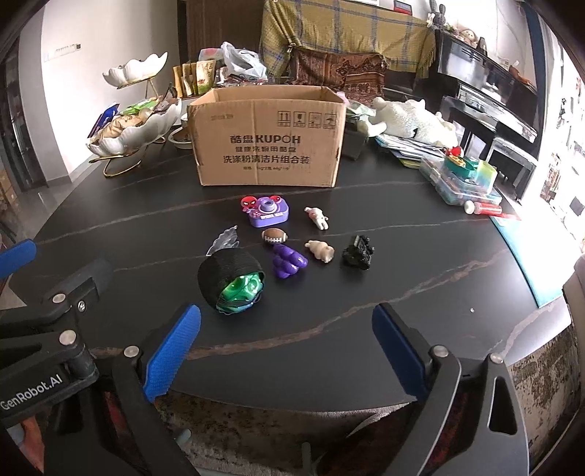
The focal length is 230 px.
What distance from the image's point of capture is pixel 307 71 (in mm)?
1271

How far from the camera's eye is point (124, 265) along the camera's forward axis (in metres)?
0.255

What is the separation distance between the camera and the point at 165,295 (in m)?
0.229

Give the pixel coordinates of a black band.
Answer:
(234,280)

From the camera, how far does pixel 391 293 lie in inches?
9.27

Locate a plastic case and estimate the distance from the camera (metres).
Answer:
(461, 183), 0.352 metres

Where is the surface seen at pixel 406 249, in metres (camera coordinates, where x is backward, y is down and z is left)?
(-0.282, 0.015, -0.167)

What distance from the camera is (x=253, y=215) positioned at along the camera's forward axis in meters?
0.297

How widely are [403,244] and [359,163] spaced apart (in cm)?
23.6

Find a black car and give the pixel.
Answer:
[358,253]

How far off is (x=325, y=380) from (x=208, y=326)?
0.127 meters

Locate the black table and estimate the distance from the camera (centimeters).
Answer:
[421, 278], 24.7 centimeters

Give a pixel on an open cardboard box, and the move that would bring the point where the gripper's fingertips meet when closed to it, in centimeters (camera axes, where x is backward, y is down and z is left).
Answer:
(269,147), offset (-19.3, -17.5, 2.7)

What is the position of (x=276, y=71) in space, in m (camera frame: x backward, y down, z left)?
(-1.284, -1.185, 0.071)

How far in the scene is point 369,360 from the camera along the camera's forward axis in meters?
0.184

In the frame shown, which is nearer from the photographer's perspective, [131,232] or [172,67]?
[131,232]

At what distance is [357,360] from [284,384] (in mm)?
72

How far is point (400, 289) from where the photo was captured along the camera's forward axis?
238 mm

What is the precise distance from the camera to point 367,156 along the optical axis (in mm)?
477

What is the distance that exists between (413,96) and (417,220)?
1.641 meters

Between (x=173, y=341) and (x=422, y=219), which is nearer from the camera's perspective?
(x=173, y=341)

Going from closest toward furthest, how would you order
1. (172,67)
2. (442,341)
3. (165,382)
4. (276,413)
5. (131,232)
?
(165,382) → (442,341) → (131,232) → (276,413) → (172,67)

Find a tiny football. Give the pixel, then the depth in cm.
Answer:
(274, 236), 27.4 cm
